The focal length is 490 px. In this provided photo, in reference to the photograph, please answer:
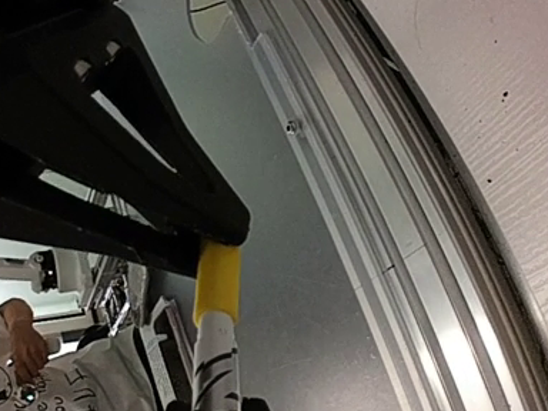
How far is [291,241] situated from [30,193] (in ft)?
0.929

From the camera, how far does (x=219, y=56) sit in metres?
0.449

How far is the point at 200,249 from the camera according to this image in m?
0.136

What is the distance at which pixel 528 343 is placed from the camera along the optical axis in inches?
8.89

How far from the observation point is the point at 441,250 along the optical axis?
0.263 meters

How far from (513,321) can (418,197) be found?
3.43 inches

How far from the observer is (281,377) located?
41.7 cm

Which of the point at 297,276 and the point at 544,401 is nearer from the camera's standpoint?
the point at 544,401

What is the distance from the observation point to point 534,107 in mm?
213

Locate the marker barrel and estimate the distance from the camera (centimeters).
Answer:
(219, 374), 9.9 centimeters

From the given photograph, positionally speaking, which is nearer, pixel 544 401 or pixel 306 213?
pixel 544 401

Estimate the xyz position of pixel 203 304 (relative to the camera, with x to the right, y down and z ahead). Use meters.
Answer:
(-0.017, 0.025, 0.120)

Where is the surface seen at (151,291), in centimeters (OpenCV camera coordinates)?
(-17.5, 12.7, 69.0)

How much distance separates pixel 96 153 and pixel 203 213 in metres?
0.033

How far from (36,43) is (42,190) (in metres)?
0.038

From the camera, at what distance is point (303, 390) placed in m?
0.392

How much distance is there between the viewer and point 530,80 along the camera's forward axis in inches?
8.34
